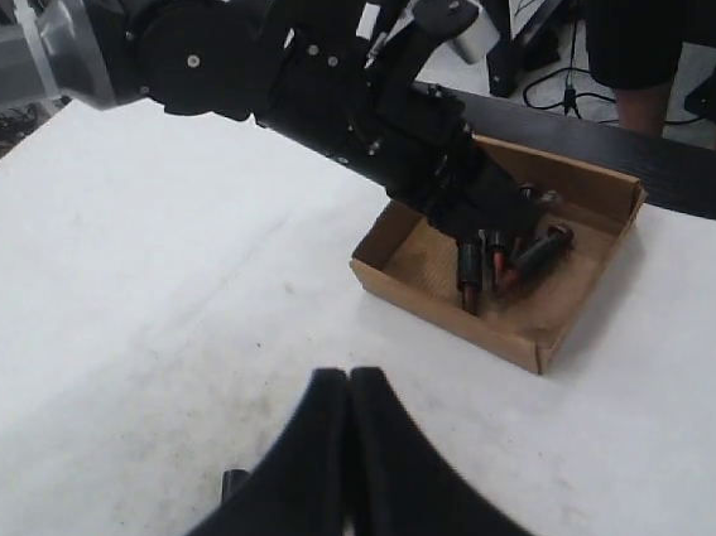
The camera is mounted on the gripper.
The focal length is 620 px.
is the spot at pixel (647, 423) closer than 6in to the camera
No
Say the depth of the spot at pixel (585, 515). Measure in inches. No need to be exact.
~14in
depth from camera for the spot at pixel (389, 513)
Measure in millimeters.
~72mm
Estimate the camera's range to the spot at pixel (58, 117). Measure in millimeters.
~762mm
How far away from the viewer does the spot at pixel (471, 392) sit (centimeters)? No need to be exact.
~42cm
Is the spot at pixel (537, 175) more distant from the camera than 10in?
Yes
